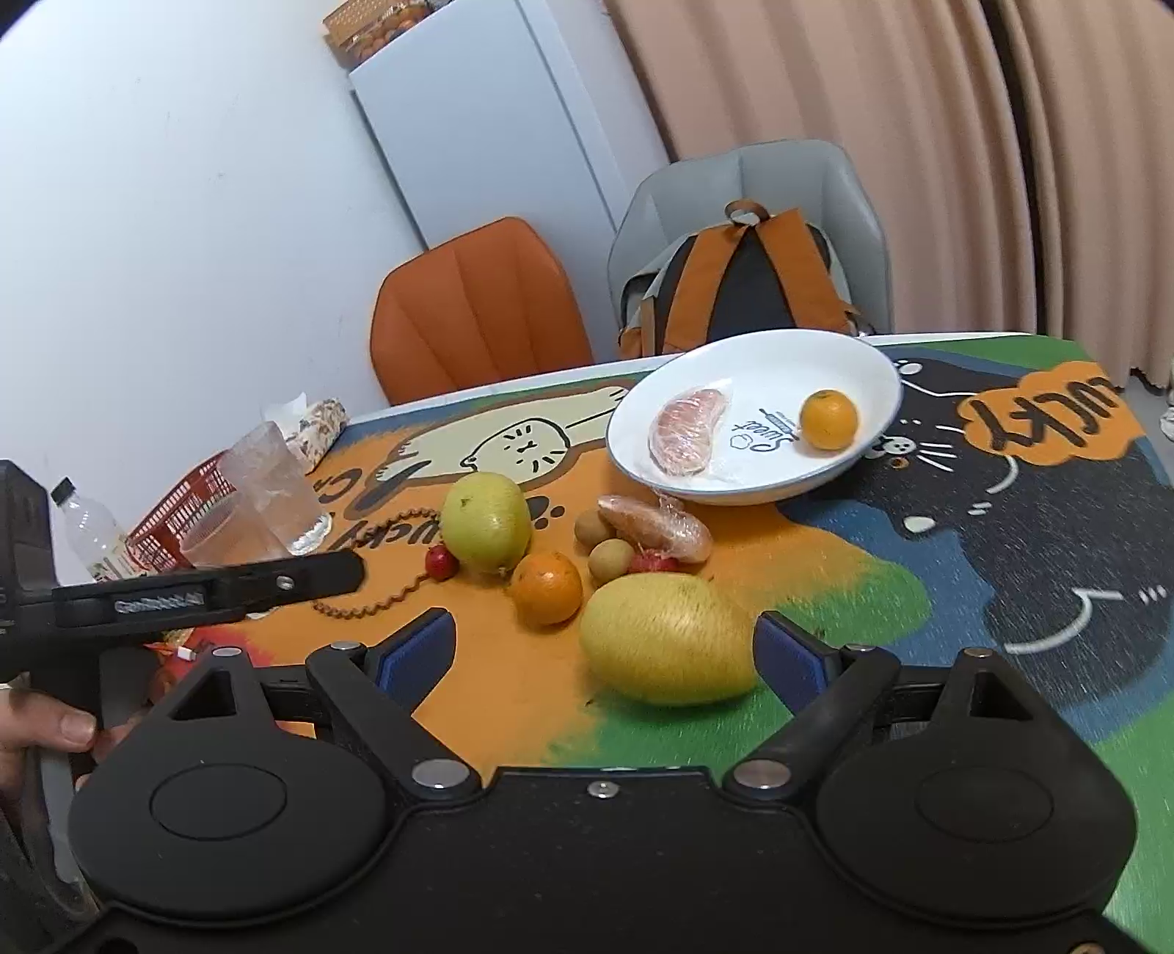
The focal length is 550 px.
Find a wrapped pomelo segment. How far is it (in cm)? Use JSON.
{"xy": [687, 430], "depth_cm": 38.1}
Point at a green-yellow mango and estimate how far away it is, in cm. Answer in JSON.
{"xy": [485, 523], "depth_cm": 33.5}
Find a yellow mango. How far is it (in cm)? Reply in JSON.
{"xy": [668, 639], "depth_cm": 21.0}
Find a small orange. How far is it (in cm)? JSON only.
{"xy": [828, 419], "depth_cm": 31.4}
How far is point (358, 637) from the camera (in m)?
0.359
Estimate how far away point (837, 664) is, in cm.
9.2
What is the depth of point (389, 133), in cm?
102.6
